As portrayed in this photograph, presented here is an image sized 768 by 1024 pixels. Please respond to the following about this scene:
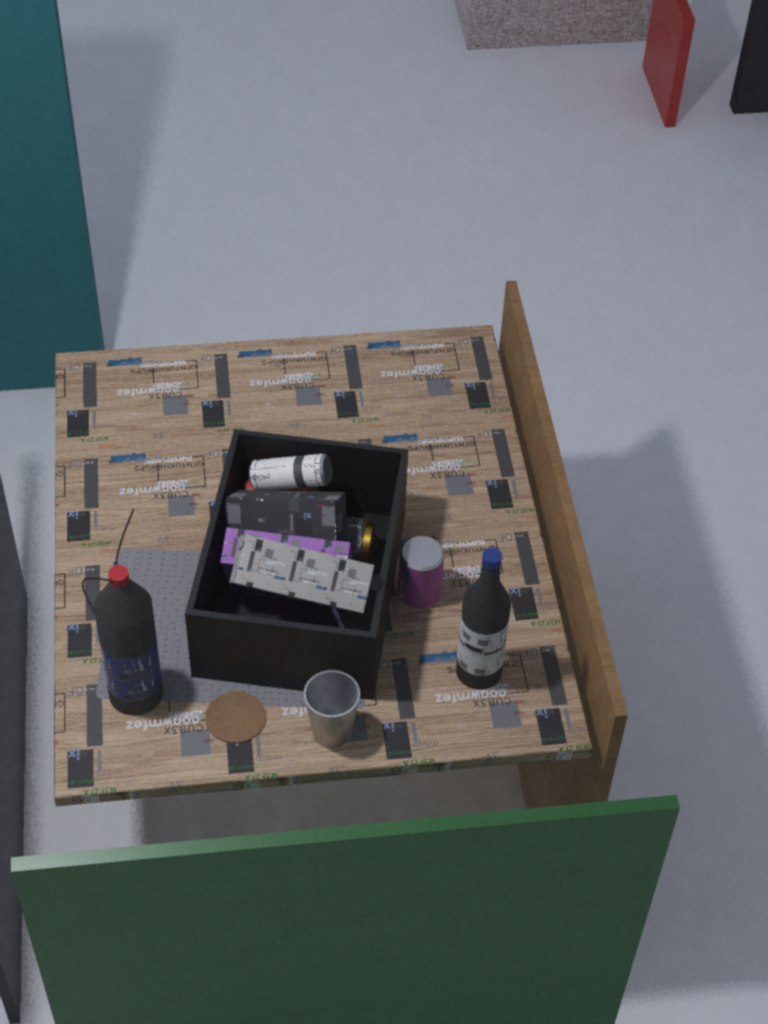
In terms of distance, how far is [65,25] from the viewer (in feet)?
17.28

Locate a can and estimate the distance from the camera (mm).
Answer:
(290, 472), 2841 mm

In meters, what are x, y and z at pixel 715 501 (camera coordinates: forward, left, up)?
(4.054, -0.791, 0.025)

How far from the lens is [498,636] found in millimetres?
2662

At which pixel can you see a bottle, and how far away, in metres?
(484, 626), 2.633 metres

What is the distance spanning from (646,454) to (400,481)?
4.790 feet

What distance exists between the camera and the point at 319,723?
2620 millimetres

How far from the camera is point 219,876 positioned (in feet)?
7.27

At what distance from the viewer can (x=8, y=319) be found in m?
4.05

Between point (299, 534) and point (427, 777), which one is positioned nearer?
point (299, 534)

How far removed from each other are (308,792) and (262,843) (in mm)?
1335

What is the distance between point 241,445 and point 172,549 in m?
0.22

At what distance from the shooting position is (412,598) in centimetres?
284.6

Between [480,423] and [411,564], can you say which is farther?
[480,423]

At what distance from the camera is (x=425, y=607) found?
286.3 cm

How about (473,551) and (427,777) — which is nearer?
(473,551)

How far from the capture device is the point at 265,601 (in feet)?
9.40

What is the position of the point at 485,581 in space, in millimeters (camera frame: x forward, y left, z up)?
(2587, -155, -106)

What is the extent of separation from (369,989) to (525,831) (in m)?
0.47
